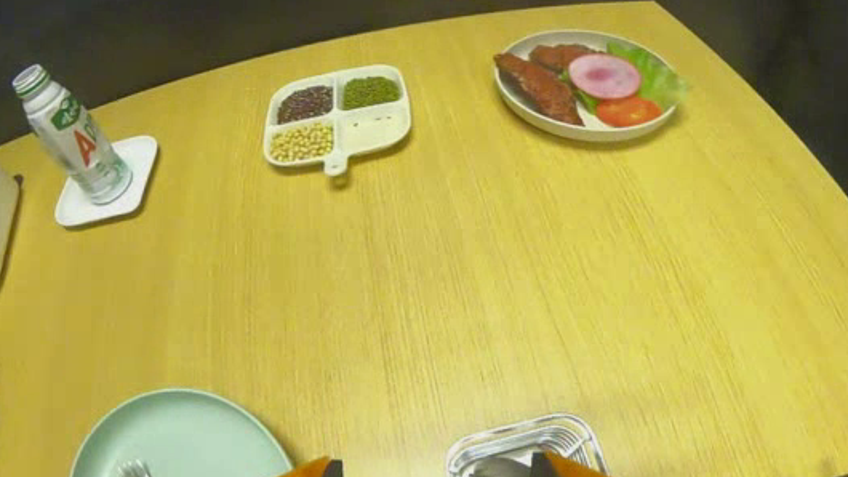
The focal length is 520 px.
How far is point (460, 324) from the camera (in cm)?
39.4
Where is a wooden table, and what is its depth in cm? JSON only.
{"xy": [522, 288], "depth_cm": 40.9}
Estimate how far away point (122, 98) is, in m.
0.679
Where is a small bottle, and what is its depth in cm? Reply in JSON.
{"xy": [72, 135], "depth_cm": 43.0}
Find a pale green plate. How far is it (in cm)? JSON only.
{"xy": [199, 442], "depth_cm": 33.0}
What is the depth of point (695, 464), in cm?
30.0
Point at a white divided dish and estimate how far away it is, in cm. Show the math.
Location: (338, 117)
Opposite edges: (264, 138), (410, 107)
Size in pixels = √((410 − 264)² + (138 − 107)²) = 149 px
Physical size ≈ 16.9 cm
Distance = focal length × physical size / size in pixels = 520 × 16.9 / 149 = 59.0 cm
